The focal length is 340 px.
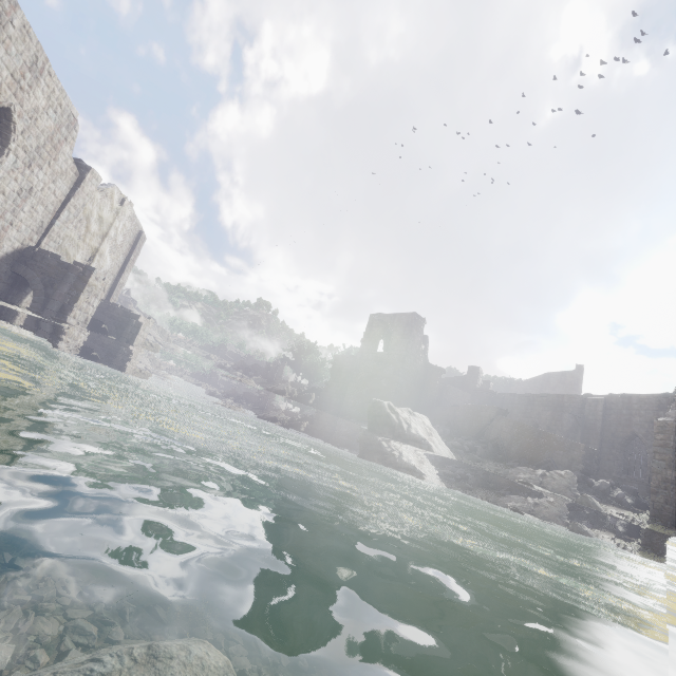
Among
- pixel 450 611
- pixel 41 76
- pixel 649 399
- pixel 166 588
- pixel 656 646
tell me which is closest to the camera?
pixel 166 588

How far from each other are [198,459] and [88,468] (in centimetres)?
290

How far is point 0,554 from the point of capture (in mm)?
2227

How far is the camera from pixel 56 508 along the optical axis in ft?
9.97

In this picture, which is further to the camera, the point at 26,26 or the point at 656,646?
the point at 26,26

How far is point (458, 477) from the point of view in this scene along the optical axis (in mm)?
15641

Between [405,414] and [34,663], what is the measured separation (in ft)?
47.7

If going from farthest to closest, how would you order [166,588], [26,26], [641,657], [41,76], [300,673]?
[41,76] → [26,26] → [641,657] → [166,588] → [300,673]

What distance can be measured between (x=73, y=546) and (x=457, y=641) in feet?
12.9

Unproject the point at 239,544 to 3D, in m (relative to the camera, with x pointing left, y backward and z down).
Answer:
(1.15, -3.94, 2.40)

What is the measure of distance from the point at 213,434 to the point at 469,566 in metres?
8.07

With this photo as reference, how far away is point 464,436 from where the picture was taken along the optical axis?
78.1ft

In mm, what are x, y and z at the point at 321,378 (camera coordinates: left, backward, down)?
(3439, -71000, 8542)

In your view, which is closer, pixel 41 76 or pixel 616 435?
pixel 41 76

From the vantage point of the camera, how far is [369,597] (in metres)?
4.00

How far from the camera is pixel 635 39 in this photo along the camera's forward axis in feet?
230

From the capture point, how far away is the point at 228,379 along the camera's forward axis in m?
36.0

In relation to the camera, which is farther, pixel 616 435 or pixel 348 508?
pixel 616 435

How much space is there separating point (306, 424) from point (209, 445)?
15.9 feet

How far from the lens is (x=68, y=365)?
27.6ft

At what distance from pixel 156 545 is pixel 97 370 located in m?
7.99

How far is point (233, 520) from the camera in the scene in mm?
4668

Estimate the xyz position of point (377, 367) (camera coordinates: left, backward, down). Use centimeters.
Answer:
(-389, -3319, 285)
